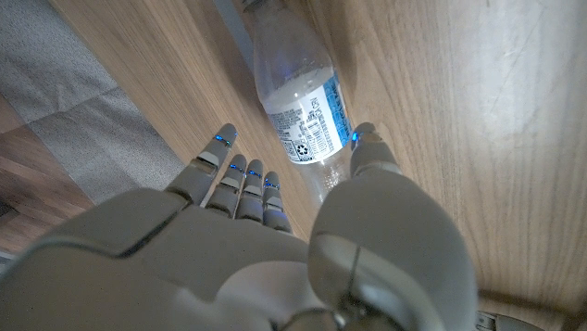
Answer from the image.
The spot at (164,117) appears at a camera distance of 13.1 inches.
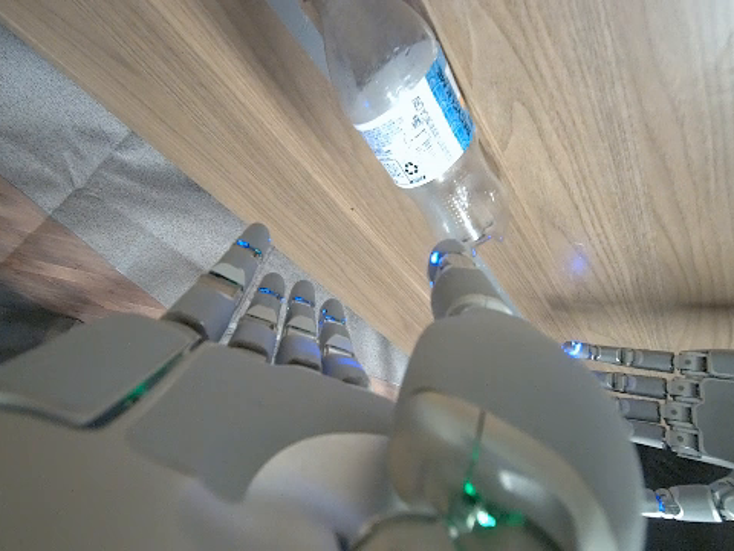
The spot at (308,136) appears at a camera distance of 12.4 inches.
